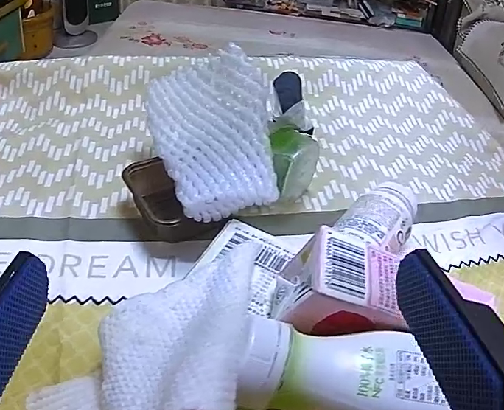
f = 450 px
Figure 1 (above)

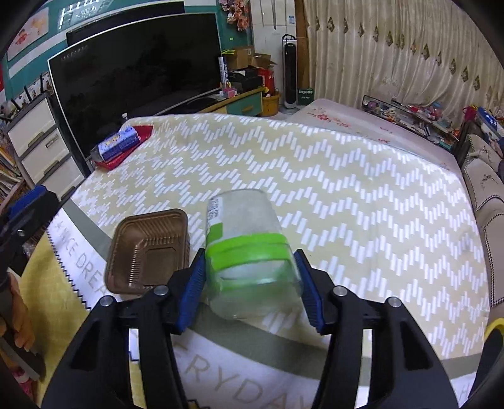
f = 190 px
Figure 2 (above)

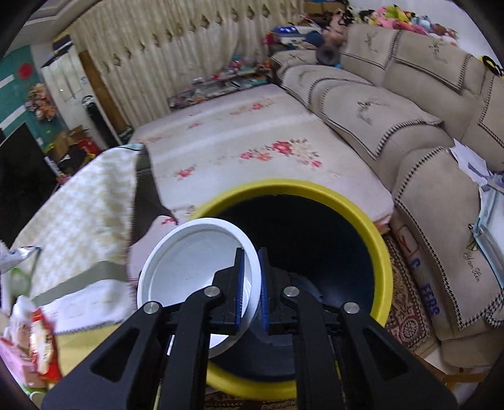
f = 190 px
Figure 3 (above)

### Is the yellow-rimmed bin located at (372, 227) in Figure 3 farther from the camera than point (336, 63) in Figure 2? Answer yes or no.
No

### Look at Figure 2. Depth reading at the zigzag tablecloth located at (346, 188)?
7.0 inches

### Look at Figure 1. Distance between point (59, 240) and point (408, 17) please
101.2 inches

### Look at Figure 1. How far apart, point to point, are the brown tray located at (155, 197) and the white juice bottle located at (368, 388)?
8.0 inches

